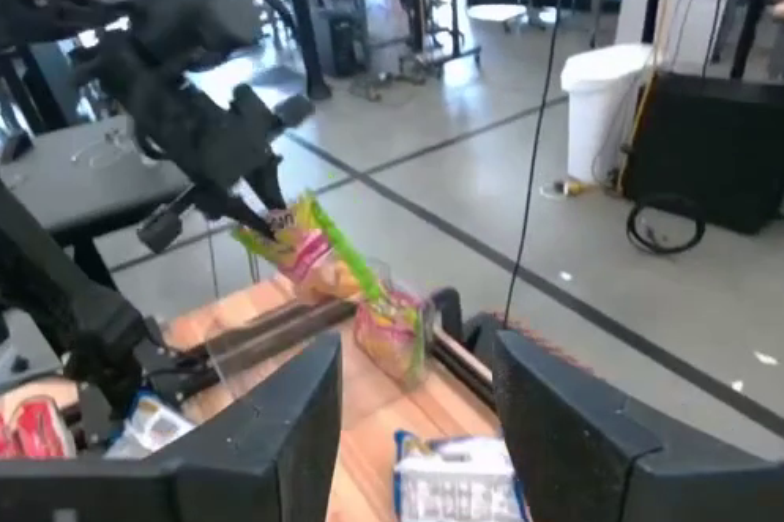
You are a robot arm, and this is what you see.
<question>Tell me the horizontal and vertical moves to align the end effector with the packet at (458, 495).</question>
<answer>6.9 cm right; 32.1 cm down</answer>
<question>What distance separates the packet at (458, 495) from the camera?</question>
<answer>About 48.3 cm</answer>
